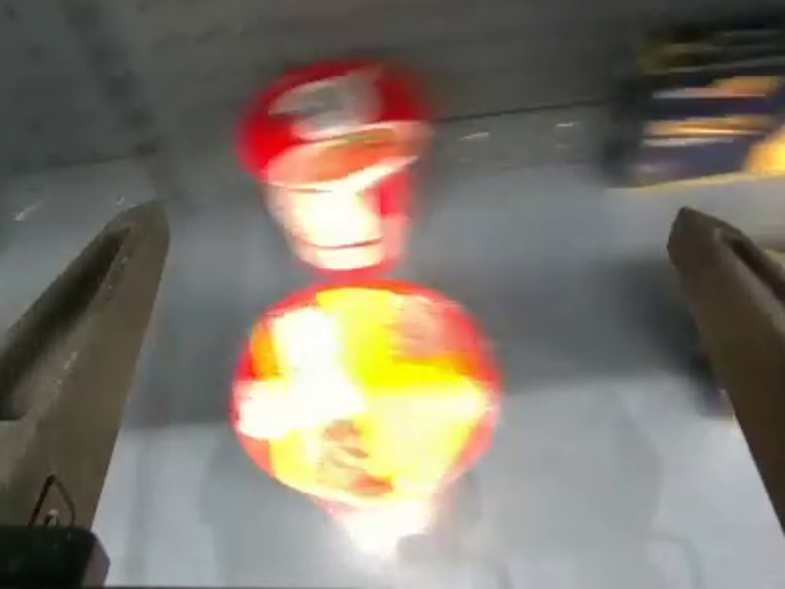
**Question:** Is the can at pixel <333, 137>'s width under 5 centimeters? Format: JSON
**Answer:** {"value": false}

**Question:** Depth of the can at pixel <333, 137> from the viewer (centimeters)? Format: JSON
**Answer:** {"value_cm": 39.7}

